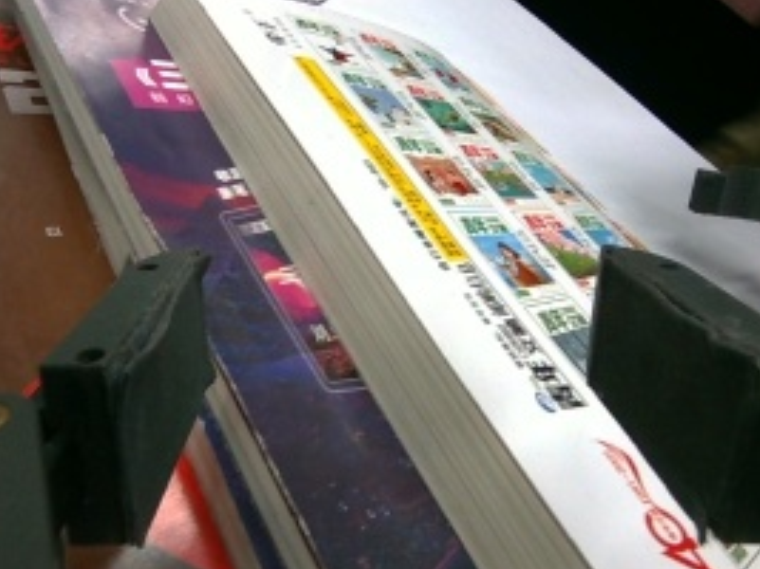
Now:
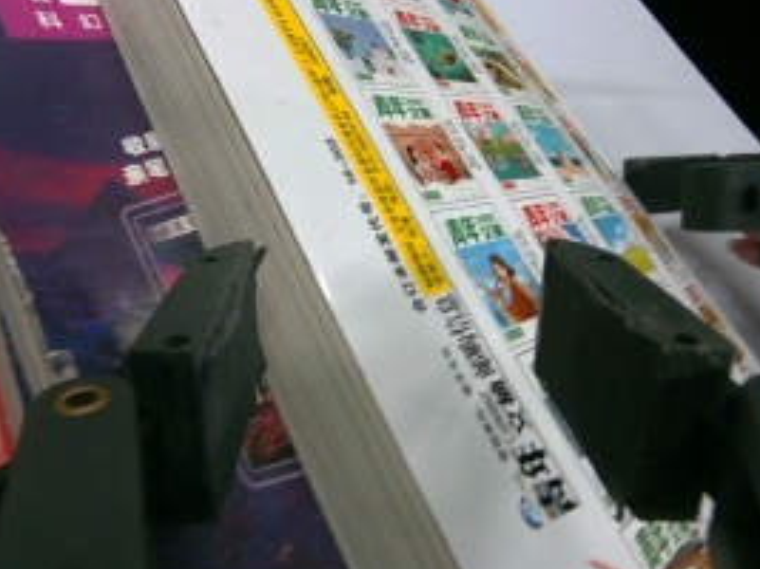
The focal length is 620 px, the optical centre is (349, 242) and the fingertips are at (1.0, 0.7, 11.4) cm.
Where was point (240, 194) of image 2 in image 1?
[304, 195]
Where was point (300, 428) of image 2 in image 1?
[363, 356]
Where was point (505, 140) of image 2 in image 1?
[504, 172]
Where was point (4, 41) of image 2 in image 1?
[131, 109]
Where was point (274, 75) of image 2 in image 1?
[322, 121]
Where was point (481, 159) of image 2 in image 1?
[485, 183]
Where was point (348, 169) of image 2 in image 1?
[382, 179]
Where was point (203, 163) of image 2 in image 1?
[274, 179]
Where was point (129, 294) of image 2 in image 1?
[230, 264]
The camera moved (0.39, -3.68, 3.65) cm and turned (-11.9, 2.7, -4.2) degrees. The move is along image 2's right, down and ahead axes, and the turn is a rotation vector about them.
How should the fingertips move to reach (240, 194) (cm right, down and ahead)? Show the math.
In image 1: (304, 195)
Lens distortion: small
With the camera's turn undone = (304, 195) rotated by (11.9, -2.7, 4.2) degrees = (281, 57)
Shift in y = 57 - 194 = -137 px
Pixels from centre = 57 - 242 = -185 px
Depth = (focal length × move down - pixels from centre × move ahead) / shift = (620 × (-3.68) - (-185) × 3.65) / (-137) = (-2281.6 - (-675.25)) / (-137) = -1606.35 / (-137) = 11.7 cm
Right of the camera = (x - centre x) × depth / focal length = (240 - 349) × 11.7 / 620 = -2.1 cm
Down from the camera = (y - centre y) × depth / focal length = (194 - 242) × 11.7 / 620 = -0.9 cm
From the fingertips = (right, down, depth) - fingertips = (-2.1, -0.9, 11.7) - (1.0, 0.7, 11.4) = (-3.1, -1.6, 0.3) cm
Is that point where the fingertips would close? maybe
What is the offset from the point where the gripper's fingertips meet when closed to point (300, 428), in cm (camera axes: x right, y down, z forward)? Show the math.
In image 1: (363, 356)
Lens distortion: small
With the camera's turn undone = (363, 356) rotated by (11.9, -2.7, 4.2) degrees = (330, 226)
Shift in y = 226 - 428 = -202 px
Pixels from centre = 226 - 242 = -16 px
Depth = (focal length × move down - pixels from centre × move ahead) / shift = (620 × (-3.68) - (-16) × 3.65) / (-202) = (-2281.6 - (-58.4)) / (-202) = -2223.2 / (-202) = 11.0 cm
Right of the camera = (x - centre x) × depth / focal length = (300 - 349) × 11.0 / 620 = -0.9 cm
Down from the camera = (y - centre y) × depth / focal length = (428 - 242) × 11.0 / 620 = 3.3 cm
From the fingertips = (right, down, depth) - fingertips = (-0.9, 3.3, 11.0) - (1.0, 0.7, 11.4) = (-1.9, 2.6, -0.4) cm
Is that point where the fingertips would close? no
